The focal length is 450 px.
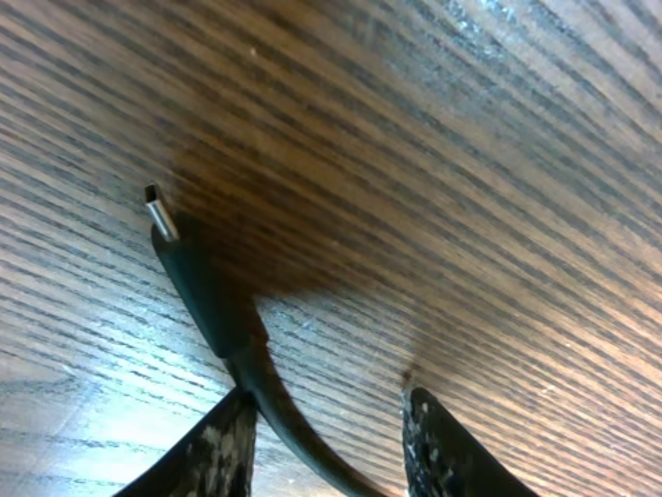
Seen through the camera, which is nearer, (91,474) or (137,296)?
(137,296)

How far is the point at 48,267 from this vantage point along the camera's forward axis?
3.08 inches

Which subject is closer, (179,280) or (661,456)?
(179,280)

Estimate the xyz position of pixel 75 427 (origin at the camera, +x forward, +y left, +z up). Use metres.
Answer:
(0.097, 0.055, -0.039)

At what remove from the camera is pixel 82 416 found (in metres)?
0.095

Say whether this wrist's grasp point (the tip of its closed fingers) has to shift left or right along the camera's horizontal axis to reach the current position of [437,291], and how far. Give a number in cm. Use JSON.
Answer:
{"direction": "right", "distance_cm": 2.1}

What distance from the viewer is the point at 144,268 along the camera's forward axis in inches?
3.12

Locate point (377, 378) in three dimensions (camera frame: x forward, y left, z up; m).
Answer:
(0.095, -0.010, -0.028)

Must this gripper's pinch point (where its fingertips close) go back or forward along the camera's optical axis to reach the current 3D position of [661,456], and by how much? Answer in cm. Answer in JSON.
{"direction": "forward", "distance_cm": 1.7}

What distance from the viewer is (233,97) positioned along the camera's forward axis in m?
0.067

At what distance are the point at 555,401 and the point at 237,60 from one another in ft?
0.317

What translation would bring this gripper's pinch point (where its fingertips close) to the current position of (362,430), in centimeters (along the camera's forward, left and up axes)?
(0.7, -0.7, -0.8)

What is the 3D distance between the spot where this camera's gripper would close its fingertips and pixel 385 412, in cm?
1.3

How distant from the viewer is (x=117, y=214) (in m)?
0.074

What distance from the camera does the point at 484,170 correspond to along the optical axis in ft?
0.244

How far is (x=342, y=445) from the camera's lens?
0.104 meters

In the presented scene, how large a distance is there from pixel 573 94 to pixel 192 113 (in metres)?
0.059

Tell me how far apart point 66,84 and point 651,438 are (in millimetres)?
144

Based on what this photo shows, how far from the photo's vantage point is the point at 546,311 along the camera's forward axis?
0.089 meters

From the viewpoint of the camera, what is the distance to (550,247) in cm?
8.2

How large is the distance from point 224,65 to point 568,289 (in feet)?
0.243

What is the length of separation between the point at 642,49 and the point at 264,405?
0.093 m

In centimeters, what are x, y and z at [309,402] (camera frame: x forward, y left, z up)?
(9.7, 0.5, -3.3)

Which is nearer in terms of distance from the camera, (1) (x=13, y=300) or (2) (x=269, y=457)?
(1) (x=13, y=300)

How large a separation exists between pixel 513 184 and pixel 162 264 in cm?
6.2
